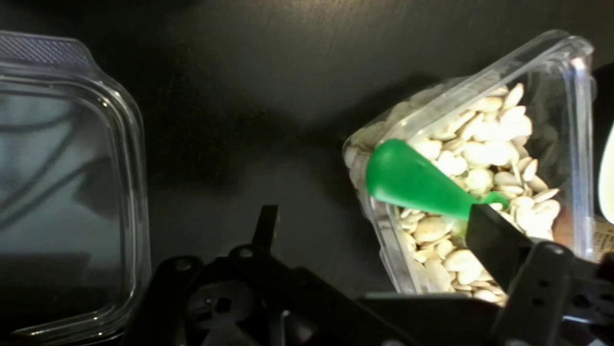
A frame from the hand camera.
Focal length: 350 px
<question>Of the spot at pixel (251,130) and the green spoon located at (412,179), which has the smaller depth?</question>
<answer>The green spoon located at (412,179)</answer>
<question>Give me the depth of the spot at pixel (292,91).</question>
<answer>18.7 cm</answer>
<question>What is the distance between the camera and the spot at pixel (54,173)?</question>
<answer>14.6 cm</answer>
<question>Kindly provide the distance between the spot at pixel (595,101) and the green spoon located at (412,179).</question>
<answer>16.5 cm</answer>
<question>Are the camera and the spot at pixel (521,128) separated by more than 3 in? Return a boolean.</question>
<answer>True</answer>
